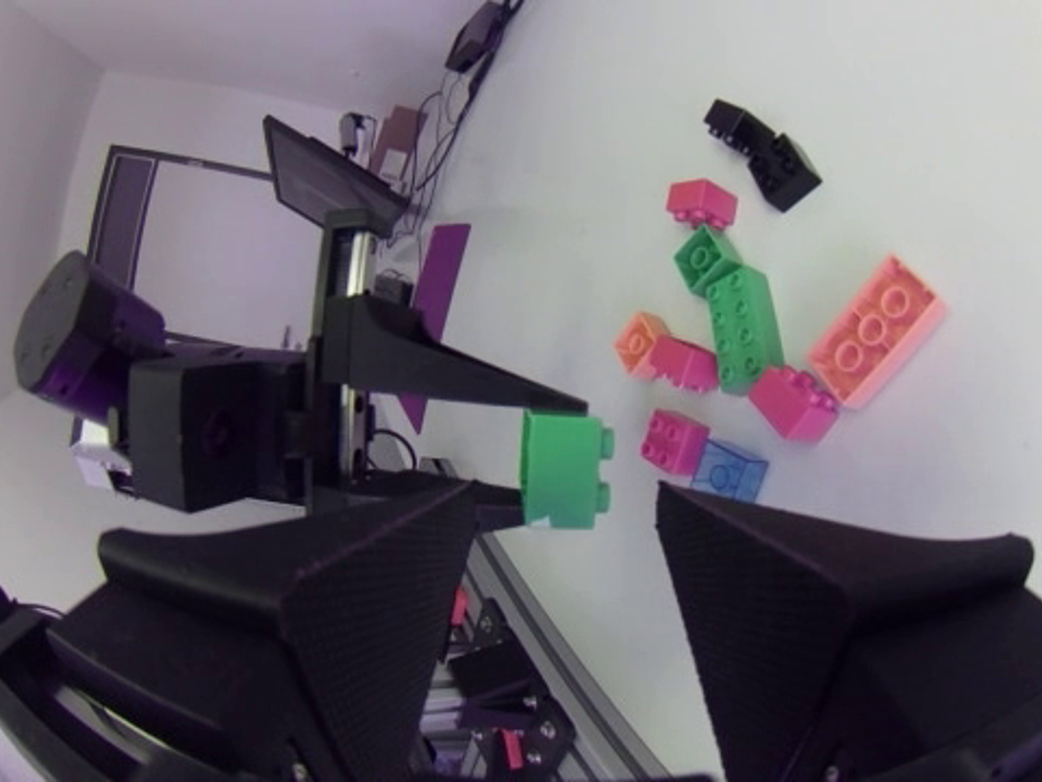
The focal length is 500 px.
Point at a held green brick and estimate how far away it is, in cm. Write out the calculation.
Pixel: (565, 470)
Endpoints: (518, 468), (601, 474)
Size in the image = sqrt((601 - 518)**2 + (474 - 468)**2) = 83 px
Actual size ~ 2.5 cm
Depth = focal length * actual size / size in the image = 500 * 2.5 / 83 = 15.1 cm
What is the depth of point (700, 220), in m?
0.286
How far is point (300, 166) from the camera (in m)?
0.930
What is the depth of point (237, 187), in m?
2.016
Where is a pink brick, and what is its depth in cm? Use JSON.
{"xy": [700, 205], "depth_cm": 27.1}
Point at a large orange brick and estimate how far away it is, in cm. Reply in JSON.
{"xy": [878, 329], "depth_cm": 18.3}
